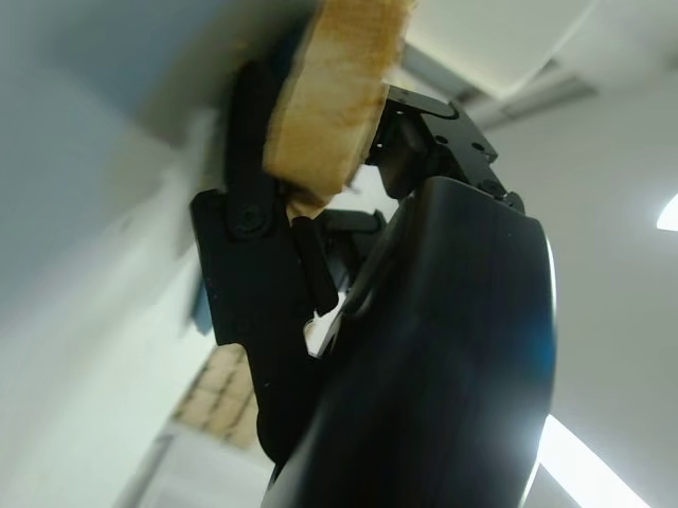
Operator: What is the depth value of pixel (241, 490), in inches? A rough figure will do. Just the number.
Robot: 117
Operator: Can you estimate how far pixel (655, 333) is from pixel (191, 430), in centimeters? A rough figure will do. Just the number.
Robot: 375
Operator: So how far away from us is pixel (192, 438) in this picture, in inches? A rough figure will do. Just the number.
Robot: 122
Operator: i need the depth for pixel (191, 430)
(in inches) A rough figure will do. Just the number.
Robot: 118
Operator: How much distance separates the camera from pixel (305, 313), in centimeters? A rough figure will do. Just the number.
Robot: 7
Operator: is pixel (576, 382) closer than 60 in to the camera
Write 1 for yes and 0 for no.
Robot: 0
